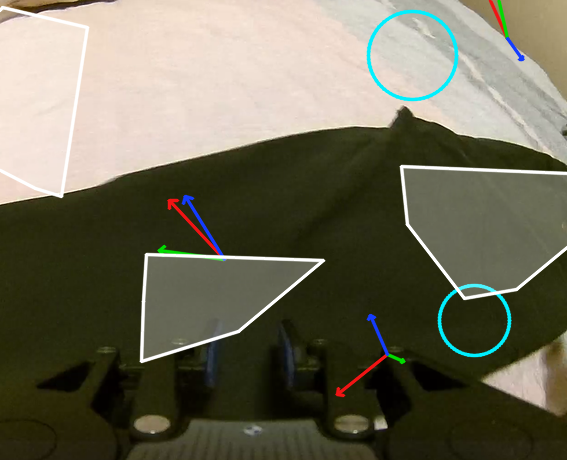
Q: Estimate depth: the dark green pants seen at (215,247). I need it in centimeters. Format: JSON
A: {"estimate_cm": 21.7}
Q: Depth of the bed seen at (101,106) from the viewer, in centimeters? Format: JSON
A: {"estimate_cm": 29.3}
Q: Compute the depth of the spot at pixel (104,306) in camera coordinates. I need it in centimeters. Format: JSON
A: {"estimate_cm": 18.0}
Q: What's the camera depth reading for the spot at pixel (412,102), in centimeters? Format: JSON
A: {"estimate_cm": 40.6}
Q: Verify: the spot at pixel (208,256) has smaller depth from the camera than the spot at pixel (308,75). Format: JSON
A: {"estimate": true}
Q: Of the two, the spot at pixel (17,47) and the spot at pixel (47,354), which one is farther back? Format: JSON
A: {"estimate": "spot at pixel (17,47)"}
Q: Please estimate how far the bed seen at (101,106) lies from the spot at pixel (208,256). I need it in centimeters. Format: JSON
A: {"estimate_cm": 21.2}
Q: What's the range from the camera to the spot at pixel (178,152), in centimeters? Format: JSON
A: {"estimate_cm": 27.3}
